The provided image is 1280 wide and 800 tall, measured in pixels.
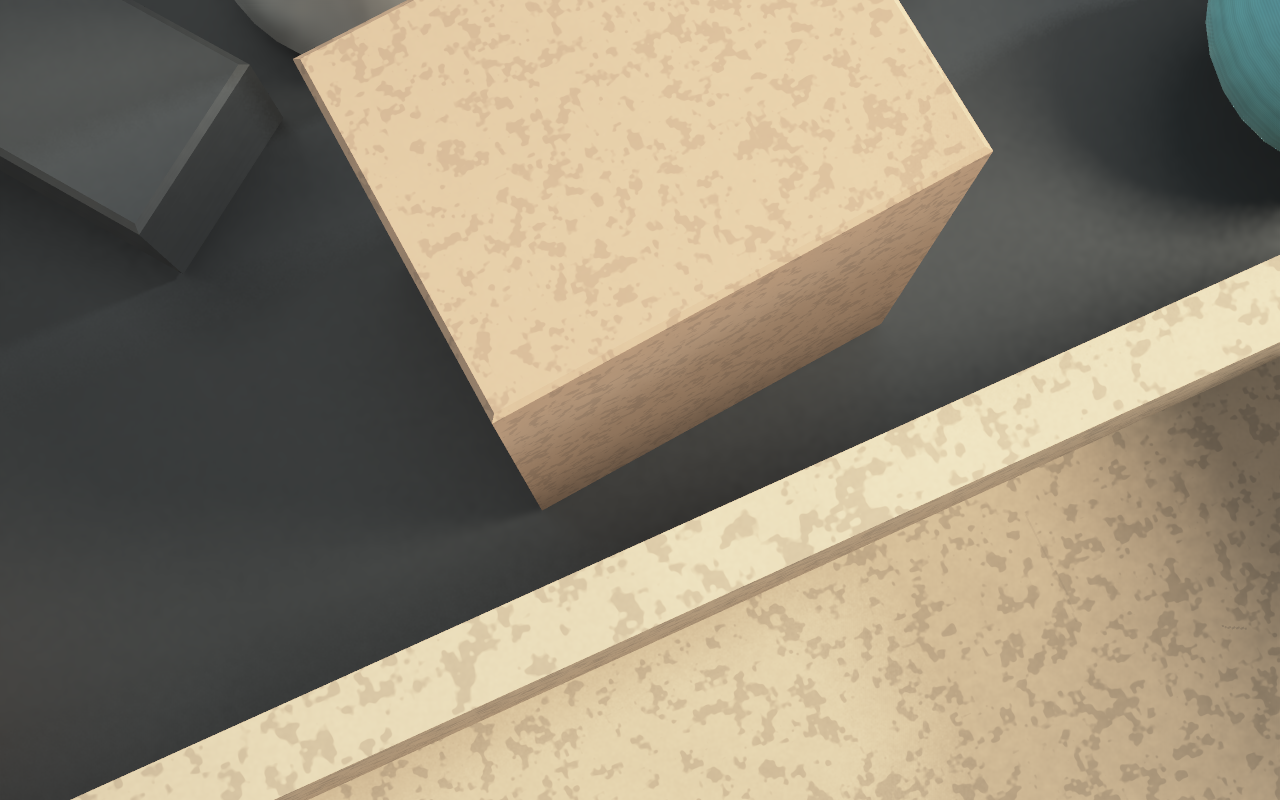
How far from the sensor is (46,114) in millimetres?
255

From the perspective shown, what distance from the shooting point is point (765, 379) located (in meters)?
0.264

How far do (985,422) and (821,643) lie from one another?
0.254ft

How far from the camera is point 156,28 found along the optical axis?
258 millimetres

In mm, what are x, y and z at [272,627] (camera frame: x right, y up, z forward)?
(-63, -39, 266)

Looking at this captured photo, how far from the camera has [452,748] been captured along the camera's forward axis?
0.852 ft

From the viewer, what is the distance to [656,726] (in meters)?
0.260

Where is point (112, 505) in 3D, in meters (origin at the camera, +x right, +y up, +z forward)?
(-0.092, -0.018, 0.270)

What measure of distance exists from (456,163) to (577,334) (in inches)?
1.00

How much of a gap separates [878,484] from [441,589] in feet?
0.325

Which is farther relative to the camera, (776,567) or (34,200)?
(34,200)

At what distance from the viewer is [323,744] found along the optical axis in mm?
190

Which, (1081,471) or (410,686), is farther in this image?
(1081,471)

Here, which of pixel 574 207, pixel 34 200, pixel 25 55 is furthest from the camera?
pixel 34 200

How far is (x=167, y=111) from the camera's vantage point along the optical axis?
255mm

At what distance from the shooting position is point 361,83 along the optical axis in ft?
0.615

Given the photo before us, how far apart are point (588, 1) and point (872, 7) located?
35 millimetres
